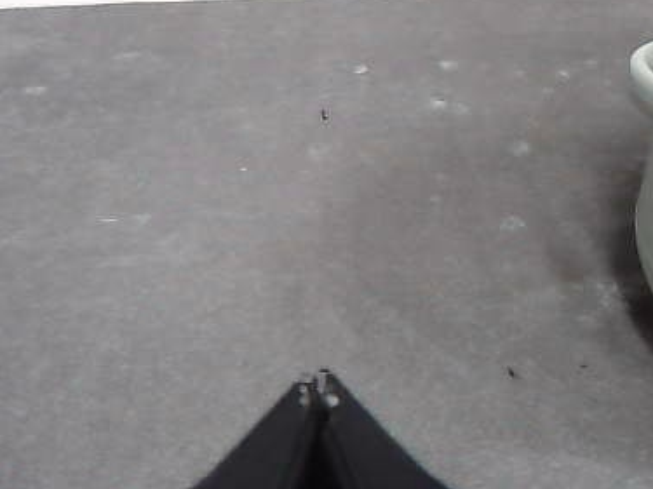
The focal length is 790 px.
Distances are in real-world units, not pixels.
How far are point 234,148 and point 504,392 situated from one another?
0.826 feet

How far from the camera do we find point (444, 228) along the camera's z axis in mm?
399

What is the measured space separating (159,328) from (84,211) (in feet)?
0.39

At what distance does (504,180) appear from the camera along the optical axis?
0.44 m

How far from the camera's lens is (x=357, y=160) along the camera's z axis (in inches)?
18.29

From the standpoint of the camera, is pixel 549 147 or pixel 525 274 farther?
pixel 549 147

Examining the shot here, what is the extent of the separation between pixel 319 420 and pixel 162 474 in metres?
0.18

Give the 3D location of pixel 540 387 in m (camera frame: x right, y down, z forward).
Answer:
(0.081, 0.054, 0.300)

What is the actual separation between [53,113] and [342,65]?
213 millimetres

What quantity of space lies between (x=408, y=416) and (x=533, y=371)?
0.06 m

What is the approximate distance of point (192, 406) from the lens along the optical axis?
30.0 centimetres

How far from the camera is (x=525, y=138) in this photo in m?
0.48

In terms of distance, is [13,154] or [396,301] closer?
[396,301]

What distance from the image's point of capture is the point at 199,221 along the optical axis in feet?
1.36

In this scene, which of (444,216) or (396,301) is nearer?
(396,301)

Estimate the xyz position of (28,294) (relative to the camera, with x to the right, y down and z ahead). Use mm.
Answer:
(-138, 23, 366)

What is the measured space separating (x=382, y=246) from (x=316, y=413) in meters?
0.28

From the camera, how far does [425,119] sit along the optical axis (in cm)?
50.9

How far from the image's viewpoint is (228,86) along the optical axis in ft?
1.88

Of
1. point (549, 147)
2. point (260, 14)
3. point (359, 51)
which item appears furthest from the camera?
point (260, 14)

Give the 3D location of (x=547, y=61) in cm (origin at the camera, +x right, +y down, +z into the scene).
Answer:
(16.2, -13.4, 58.2)

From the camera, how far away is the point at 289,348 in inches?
12.81

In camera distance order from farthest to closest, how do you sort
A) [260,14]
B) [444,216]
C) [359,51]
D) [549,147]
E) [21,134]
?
[260,14]
[359,51]
[21,134]
[549,147]
[444,216]
